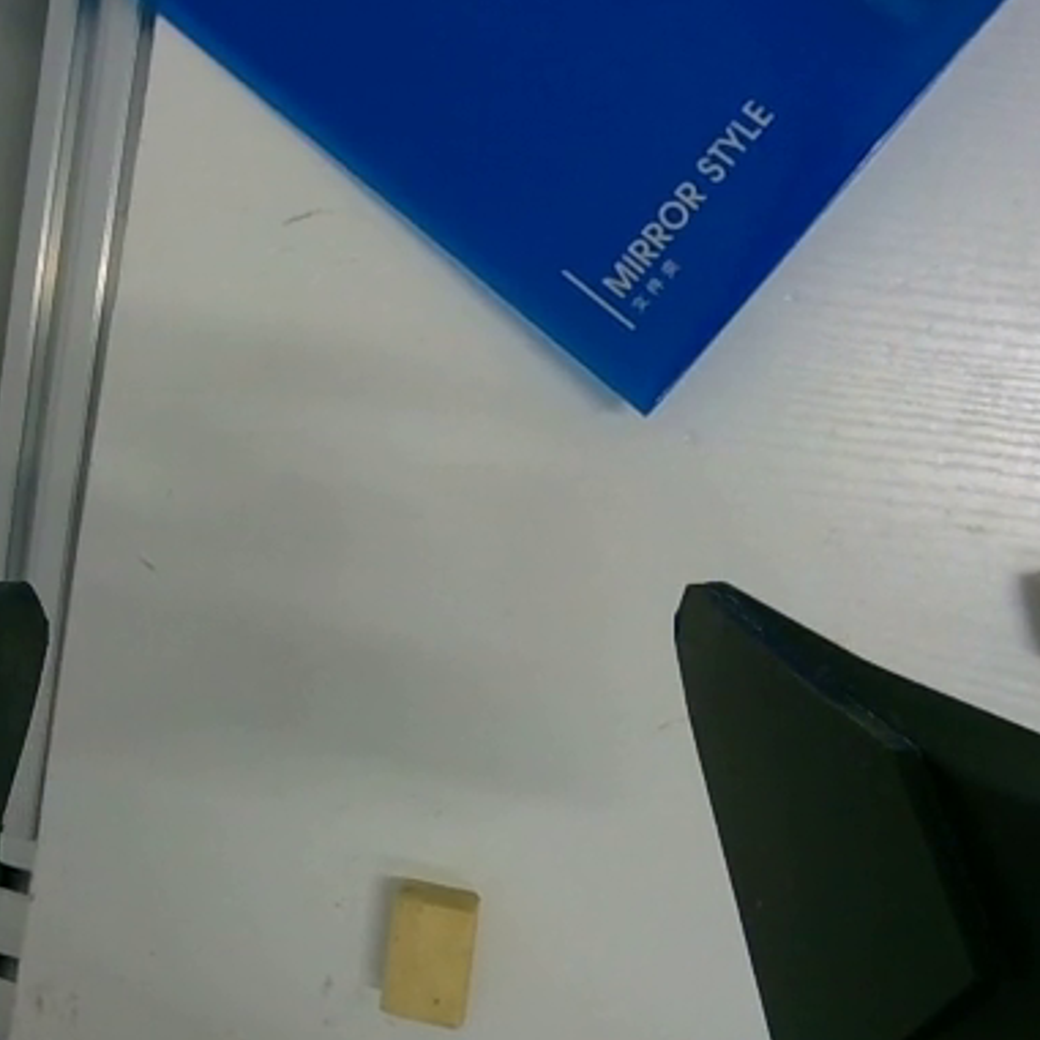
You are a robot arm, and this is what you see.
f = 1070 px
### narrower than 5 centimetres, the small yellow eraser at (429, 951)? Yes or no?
Yes

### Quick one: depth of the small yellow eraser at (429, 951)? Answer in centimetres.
About 27 centimetres

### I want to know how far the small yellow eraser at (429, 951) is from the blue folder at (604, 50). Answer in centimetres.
About 23 centimetres

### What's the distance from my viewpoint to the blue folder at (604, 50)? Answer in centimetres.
About 25 centimetres

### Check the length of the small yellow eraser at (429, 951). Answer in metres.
About 0.03 metres

